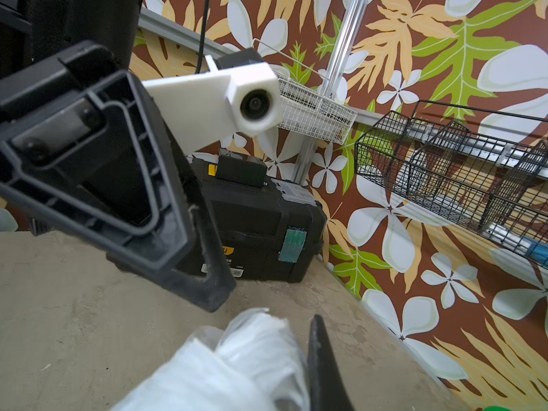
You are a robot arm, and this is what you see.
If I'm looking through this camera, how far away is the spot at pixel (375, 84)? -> It's roughly 594 mm from the lens.
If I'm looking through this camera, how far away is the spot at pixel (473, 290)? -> It's roughly 429 mm from the lens.
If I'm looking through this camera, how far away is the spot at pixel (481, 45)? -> It's roughly 423 mm from the lens.
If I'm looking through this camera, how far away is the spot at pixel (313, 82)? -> It's roughly 673 mm from the lens.
